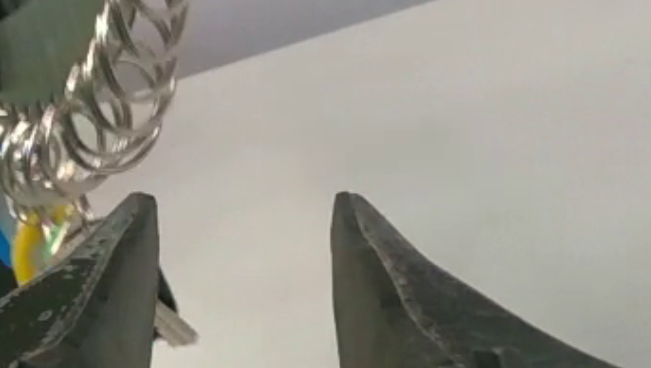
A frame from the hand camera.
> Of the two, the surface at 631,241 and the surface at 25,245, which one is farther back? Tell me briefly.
The surface at 631,241 is farther.
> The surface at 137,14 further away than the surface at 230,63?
No.
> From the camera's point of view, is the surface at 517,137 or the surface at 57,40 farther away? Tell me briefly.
The surface at 517,137 is deeper.
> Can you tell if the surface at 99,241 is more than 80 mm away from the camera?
Yes.
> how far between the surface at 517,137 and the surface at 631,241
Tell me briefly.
approx 122 mm
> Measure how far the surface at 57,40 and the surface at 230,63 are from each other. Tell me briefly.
It comes to 668 mm.
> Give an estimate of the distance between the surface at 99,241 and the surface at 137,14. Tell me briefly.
Straight line: 39 mm.
